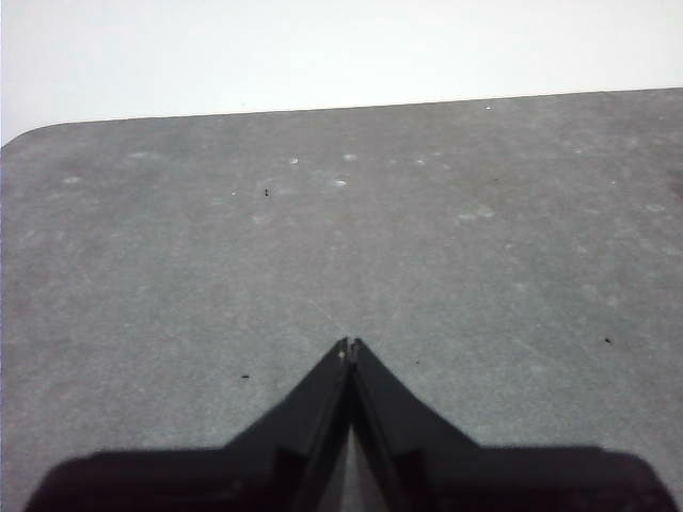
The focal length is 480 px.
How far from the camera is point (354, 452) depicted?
24.0 centimetres

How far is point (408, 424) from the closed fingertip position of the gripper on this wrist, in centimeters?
4.8

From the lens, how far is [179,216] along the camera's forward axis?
1.469 ft

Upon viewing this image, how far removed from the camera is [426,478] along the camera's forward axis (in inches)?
2.15

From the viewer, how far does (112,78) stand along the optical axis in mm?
665

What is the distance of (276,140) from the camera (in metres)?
0.611

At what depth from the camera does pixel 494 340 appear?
0.301 m

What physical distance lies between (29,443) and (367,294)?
0.211 metres

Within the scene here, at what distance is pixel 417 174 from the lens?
1.688 feet

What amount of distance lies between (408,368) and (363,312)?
0.190ft

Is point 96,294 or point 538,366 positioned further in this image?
point 96,294

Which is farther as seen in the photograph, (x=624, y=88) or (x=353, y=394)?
(x=624, y=88)

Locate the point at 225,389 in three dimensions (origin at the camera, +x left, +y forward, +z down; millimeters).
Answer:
(70, 273, 75)

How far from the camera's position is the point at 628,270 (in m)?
0.360

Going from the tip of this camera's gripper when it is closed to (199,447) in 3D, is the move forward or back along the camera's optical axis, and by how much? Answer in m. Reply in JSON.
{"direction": "forward", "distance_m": 0.110}

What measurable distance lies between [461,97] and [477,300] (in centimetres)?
48.7

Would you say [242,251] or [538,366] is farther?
[242,251]

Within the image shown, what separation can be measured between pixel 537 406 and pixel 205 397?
0.180m

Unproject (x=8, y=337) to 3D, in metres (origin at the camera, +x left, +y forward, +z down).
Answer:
(0.221, 0.315, 0.052)

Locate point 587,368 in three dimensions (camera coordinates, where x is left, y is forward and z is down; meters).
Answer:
(-0.137, 0.280, 0.064)

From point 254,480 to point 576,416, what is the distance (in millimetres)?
244

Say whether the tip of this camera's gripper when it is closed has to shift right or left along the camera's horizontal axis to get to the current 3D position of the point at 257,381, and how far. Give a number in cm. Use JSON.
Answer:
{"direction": "left", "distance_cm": 5.3}

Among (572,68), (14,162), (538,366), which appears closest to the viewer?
(538,366)

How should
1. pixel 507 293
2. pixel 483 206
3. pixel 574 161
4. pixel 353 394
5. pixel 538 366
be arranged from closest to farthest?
1. pixel 353 394
2. pixel 538 366
3. pixel 507 293
4. pixel 483 206
5. pixel 574 161

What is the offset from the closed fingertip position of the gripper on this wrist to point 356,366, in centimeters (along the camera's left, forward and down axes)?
(-0.2, -2.1, -0.2)

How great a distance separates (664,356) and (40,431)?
13.73 inches

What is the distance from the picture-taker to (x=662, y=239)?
393 mm
